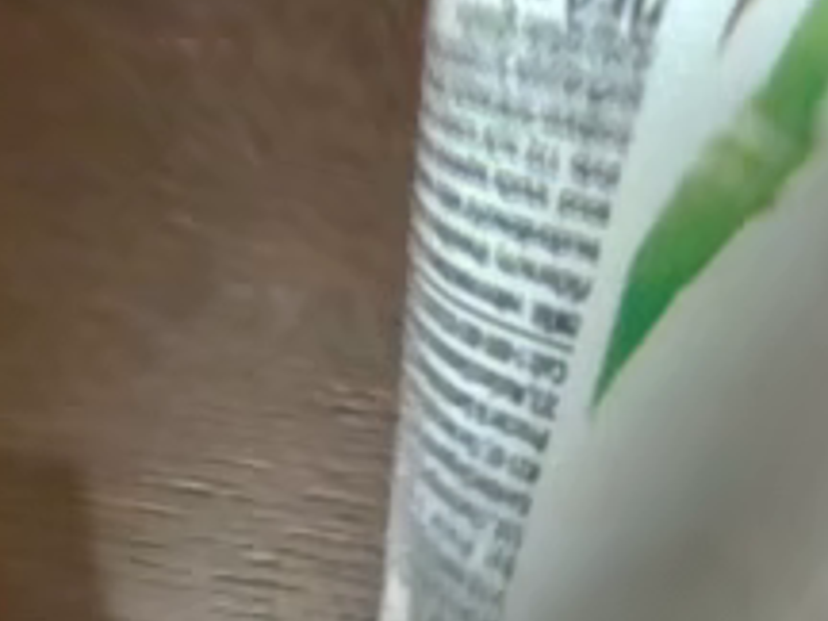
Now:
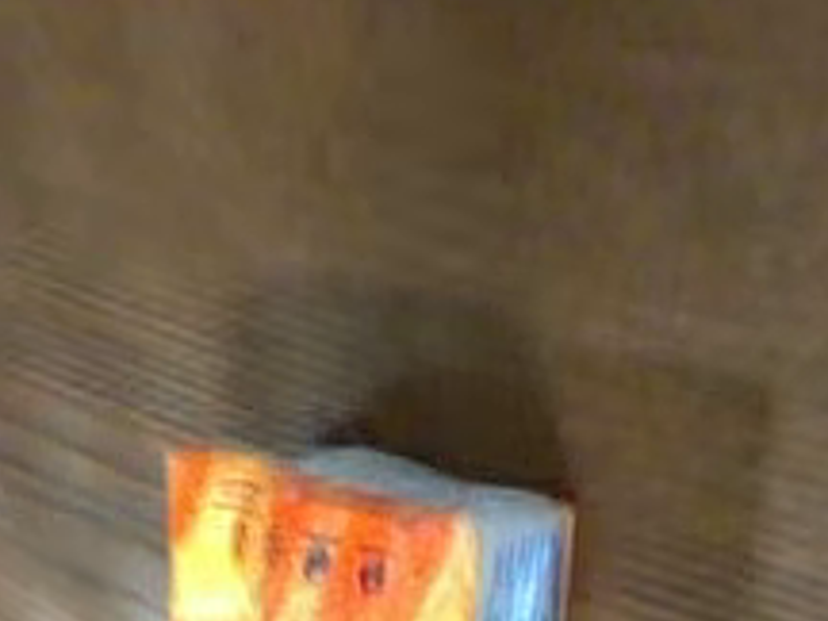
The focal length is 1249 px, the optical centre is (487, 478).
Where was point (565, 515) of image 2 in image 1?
out of view
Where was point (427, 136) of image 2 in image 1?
out of view
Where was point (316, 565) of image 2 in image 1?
out of view
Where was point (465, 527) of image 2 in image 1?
out of view
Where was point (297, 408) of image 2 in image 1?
out of view
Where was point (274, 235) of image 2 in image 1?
out of view
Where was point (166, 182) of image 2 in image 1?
out of view
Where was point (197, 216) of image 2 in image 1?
out of view
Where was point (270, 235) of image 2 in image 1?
out of view
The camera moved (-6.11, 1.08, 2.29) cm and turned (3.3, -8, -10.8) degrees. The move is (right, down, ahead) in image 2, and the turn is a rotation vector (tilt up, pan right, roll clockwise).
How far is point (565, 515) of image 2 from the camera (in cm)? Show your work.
Same point in image 1: out of view, so can't triangulate
Estimated depth ≈ 15.3 cm
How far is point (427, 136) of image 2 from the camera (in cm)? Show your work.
Same point in image 1: out of view, so can't triangulate
Estimated depth ≈ 16.3 cm
